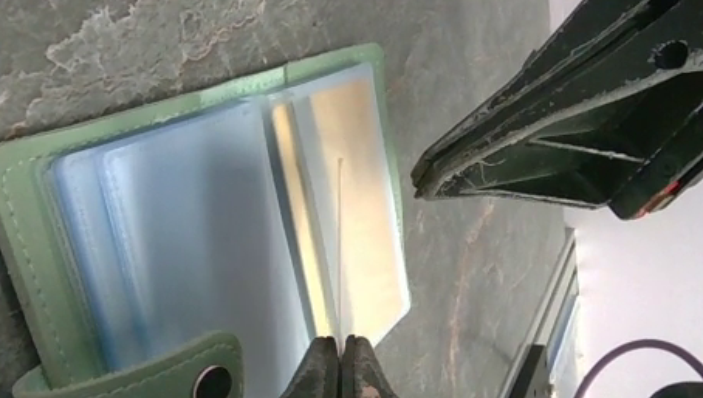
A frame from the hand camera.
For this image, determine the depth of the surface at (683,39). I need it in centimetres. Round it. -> It's roughly 20 centimetres from the lens.
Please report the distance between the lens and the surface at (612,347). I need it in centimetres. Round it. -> Looks like 71 centimetres.
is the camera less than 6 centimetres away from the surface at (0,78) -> no
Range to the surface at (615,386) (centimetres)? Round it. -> The depth is 71 centimetres.
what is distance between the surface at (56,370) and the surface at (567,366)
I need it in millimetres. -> roughly 573 millimetres
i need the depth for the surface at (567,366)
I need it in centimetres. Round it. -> About 62 centimetres from the camera.
